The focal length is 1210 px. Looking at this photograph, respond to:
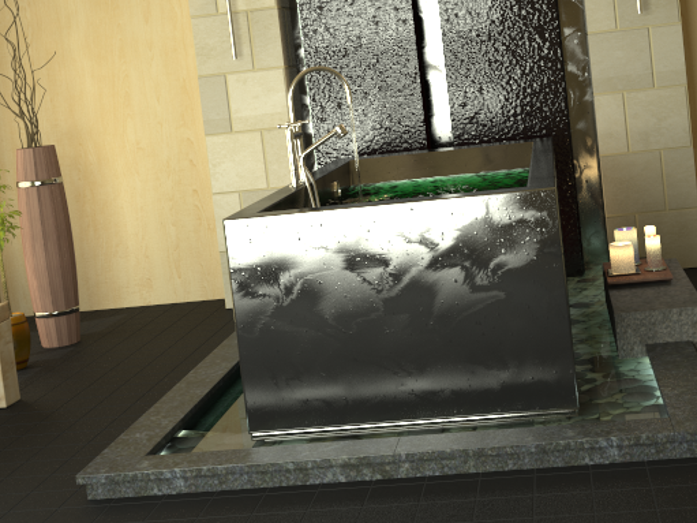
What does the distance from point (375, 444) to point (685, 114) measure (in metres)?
3.06

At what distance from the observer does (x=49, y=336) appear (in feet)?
19.8

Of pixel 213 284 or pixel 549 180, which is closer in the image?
pixel 549 180

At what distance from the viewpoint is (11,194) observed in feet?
22.6

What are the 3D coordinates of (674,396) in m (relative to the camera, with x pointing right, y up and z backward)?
(1.00, -0.41, -3.71)

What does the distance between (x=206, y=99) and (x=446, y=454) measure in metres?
3.28

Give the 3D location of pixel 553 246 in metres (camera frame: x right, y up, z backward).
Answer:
(0.64, 0.05, -3.74)

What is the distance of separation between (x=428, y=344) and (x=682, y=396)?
797 millimetres

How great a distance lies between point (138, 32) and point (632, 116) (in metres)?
2.71

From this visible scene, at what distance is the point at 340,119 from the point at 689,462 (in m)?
3.27

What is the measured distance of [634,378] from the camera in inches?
165

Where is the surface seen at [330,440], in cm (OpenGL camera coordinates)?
(-5, -57, -395)

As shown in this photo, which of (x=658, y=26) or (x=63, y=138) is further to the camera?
(x=63, y=138)

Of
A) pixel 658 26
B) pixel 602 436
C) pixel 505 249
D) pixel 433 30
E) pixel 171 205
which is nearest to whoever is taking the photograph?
pixel 602 436

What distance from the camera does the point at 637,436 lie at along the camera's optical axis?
134 inches

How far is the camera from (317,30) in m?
6.15

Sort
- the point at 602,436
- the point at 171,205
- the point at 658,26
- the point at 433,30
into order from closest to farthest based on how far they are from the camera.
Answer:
the point at 602,436
the point at 658,26
the point at 433,30
the point at 171,205

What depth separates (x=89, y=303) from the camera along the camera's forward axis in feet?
22.8

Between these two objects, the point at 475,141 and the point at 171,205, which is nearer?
the point at 475,141

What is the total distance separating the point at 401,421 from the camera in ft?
12.9

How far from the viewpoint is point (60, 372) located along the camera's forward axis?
548 centimetres

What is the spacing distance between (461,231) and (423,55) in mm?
2775

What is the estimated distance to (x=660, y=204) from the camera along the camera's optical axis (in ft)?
19.7
